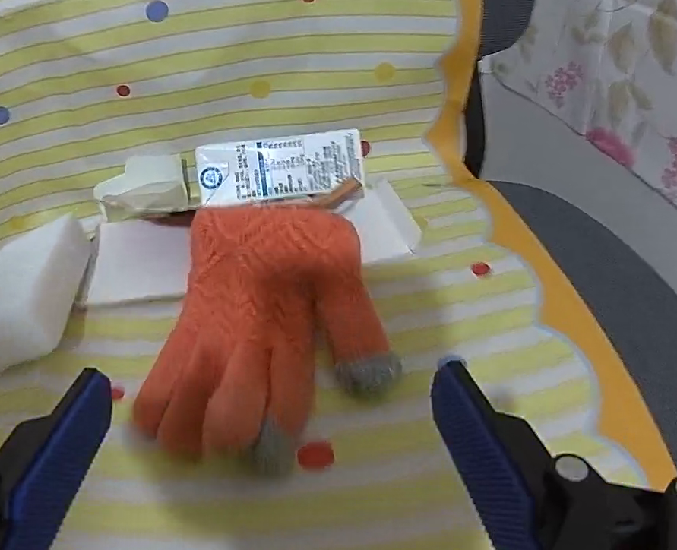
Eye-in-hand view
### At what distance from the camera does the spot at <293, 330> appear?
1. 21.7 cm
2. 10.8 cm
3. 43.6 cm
1

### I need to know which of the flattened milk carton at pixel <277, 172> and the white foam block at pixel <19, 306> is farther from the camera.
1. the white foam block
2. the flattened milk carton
2

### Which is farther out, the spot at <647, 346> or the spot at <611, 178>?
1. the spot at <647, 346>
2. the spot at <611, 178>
2

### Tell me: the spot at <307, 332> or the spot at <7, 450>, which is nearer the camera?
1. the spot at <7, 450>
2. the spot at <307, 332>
1

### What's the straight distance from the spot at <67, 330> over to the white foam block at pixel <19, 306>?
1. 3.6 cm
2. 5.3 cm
1

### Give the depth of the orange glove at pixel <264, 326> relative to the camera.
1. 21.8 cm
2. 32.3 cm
1

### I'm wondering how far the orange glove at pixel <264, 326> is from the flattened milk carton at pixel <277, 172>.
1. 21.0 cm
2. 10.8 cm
2

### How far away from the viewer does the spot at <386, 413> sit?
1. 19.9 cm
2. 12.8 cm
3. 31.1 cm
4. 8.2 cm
1

